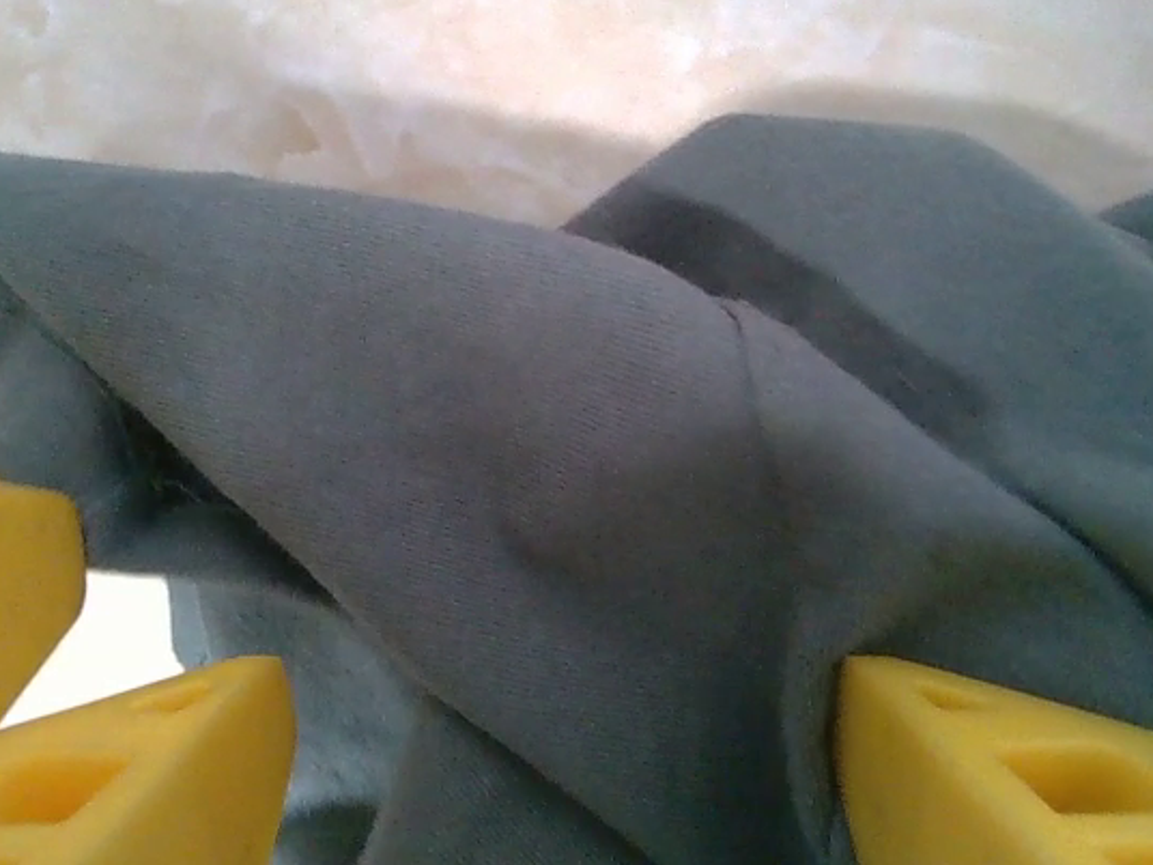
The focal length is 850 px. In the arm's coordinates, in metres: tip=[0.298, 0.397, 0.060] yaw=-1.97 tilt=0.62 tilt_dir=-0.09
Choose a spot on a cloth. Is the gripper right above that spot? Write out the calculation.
Cloth: at (564, 504)
Where the gripper would land: (563, 699)
Offset right in the image ≈ 0.000 m
Offset up in the image ≈ 0.021 m
Image right, in the arm's axes = (cos(yaw), sin(yaw)) = (cos(-1.97), sin(-1.97)) = (-0.389, -0.921)
Image up, in the arm's axes = (-sin(yaw), cos(yaw)) = (0.921, -0.389)
Move = offset right × image right + offset up × image up = 0.000 × (-0.389, -0.921) + 0.021 × (0.921, -0.389) = (0.019, -0.008) m
Target = tip + move = (0.298, 0.397) + (0.019, -0.008) = (0.317, 0.389) m
Length of the move = √(0.019² + (-0.008)²) = 0.021 m
Lined up (within 0.02 m)? 0.021 ≥ 0.02, so no
